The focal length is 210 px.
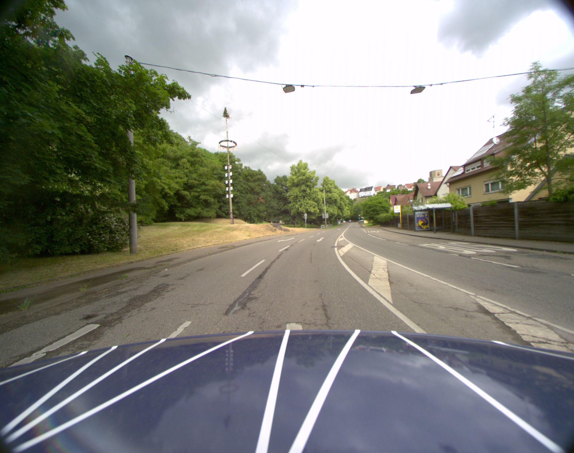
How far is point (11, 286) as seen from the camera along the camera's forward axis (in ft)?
19.5

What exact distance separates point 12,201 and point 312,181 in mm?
44295

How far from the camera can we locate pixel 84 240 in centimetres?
982

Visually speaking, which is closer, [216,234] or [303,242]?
[303,242]

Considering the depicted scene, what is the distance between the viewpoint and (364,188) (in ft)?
121

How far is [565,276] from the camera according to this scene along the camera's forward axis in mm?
5601

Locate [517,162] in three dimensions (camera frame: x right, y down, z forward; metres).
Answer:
(12.79, -3.57, 11.43)

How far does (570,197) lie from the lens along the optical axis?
8.88 meters

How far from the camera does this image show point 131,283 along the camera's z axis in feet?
20.2

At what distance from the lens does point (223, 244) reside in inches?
649

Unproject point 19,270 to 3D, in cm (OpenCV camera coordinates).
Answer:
(-976, 160, 758)

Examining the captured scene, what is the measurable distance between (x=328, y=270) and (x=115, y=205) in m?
8.33

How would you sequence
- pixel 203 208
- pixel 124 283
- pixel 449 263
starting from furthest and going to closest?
pixel 203 208, pixel 449 263, pixel 124 283

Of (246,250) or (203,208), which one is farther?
(203,208)

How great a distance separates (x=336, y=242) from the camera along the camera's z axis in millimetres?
16532

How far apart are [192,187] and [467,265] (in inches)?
1550

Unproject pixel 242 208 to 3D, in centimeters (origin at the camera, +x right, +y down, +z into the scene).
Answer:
(-1050, -429, 4866)

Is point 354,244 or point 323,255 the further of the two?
point 354,244

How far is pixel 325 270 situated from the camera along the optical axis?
24.0 feet

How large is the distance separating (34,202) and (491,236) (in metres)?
22.1

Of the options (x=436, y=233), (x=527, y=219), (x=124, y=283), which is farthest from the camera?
(x=436, y=233)

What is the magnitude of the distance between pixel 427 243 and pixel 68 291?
56.8 ft

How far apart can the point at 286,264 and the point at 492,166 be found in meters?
13.2
